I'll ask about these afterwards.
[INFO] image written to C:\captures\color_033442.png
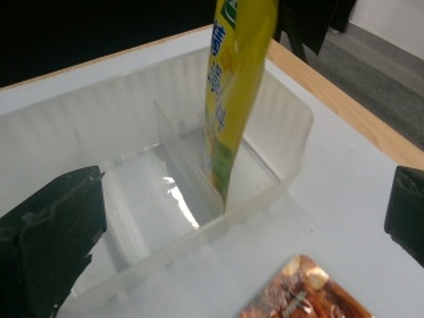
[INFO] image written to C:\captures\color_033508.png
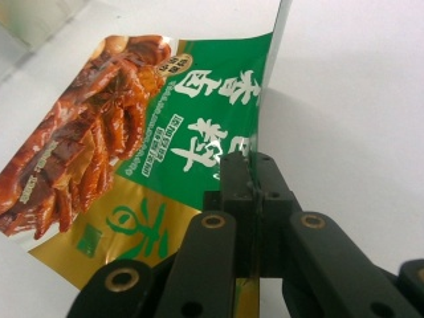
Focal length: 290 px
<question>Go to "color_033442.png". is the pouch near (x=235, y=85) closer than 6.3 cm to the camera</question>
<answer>no</answer>
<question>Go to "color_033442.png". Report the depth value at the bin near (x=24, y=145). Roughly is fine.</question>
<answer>approx. 24 cm</answer>
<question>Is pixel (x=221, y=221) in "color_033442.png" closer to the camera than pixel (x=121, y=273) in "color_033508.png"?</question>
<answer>no</answer>
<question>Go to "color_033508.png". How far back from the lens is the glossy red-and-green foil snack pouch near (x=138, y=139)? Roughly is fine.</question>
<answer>approx. 18 cm</answer>
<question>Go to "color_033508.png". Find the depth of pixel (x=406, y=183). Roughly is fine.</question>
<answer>approx. 15 cm</answer>
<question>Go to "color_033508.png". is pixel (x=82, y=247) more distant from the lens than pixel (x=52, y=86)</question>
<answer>no</answer>
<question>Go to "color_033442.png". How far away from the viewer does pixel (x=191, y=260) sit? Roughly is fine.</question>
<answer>approx. 24 cm</answer>
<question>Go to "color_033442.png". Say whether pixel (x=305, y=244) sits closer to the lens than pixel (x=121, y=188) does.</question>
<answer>yes</answer>
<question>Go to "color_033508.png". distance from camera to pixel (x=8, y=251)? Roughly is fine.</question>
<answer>approx. 18 cm</answer>
